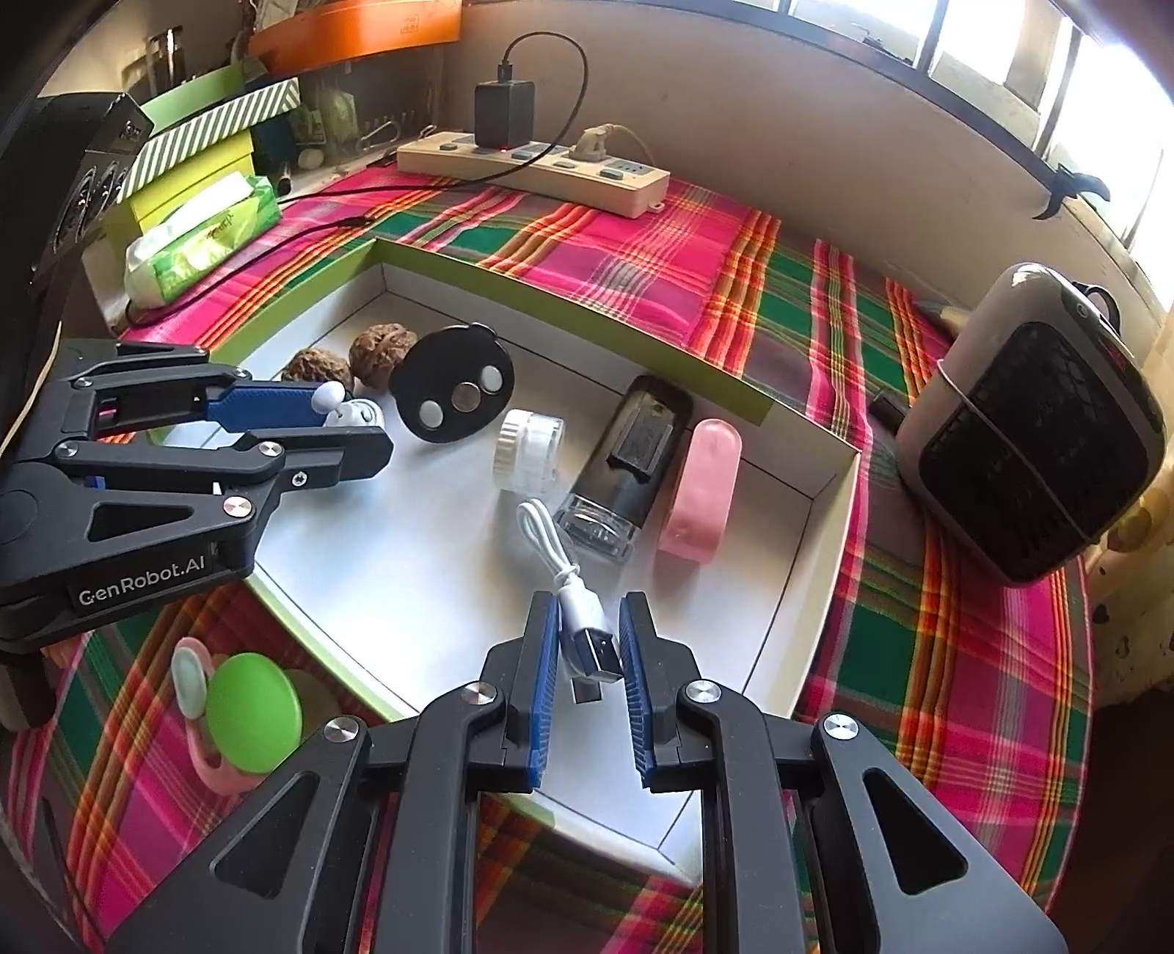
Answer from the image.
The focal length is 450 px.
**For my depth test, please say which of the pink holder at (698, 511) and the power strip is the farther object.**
The power strip

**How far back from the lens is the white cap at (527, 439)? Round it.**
Approx. 5 inches

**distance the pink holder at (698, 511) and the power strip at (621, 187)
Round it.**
Approx. 10 inches

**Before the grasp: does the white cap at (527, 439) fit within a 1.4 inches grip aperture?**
Yes

